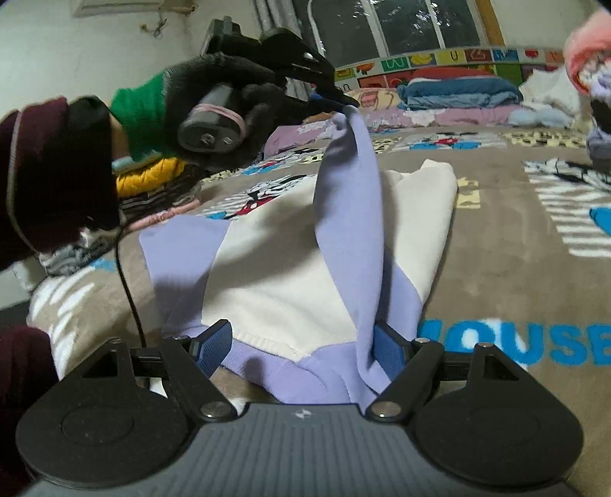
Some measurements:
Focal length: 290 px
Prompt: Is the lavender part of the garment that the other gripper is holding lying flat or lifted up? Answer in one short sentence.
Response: It is lifted up off the bed.

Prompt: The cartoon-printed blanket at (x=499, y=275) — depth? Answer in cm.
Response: 16.6 cm, roughly.

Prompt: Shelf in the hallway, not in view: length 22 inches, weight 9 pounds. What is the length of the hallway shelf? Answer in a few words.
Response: 22 inches

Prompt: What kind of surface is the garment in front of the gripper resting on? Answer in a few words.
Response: A bed with a printed cover

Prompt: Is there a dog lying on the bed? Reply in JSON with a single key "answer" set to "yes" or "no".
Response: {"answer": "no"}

